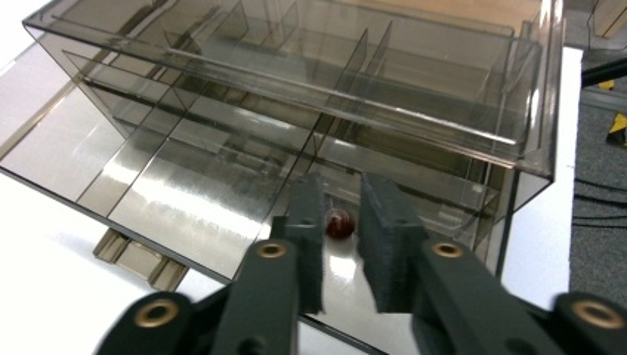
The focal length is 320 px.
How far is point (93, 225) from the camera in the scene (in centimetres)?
21.4

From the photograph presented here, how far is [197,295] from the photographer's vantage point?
0.189 m

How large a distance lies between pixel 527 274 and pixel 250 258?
18.3 centimetres

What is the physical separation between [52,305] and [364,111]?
21.2 centimetres

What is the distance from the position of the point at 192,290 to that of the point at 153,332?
153mm

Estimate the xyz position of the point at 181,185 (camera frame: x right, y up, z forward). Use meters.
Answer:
(-0.093, -0.006, 0.227)

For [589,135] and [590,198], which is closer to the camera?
[590,198]

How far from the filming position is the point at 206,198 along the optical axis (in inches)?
8.69

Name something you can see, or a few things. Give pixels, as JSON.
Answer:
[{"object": "bead", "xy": [339, 222]}]

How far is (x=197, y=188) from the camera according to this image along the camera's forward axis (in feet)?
0.739

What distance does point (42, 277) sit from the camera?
0.648 ft

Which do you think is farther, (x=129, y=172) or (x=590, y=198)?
(x=590, y=198)

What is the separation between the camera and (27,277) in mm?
198

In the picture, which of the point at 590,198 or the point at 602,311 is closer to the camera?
the point at 602,311

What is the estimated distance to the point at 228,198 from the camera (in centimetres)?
22.0

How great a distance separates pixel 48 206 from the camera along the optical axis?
0.223m

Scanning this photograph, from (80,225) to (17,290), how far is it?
48 millimetres

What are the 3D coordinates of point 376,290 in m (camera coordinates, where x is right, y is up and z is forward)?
(0.016, -0.029, 0.081)
